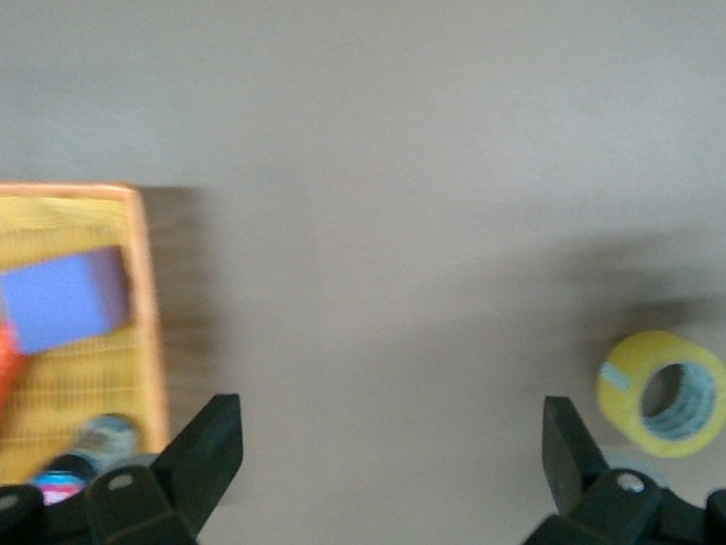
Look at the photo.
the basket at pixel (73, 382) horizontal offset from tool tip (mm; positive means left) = 285
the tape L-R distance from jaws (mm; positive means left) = -264
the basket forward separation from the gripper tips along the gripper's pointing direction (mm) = 256
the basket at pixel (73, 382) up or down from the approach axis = down
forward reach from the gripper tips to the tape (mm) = 308
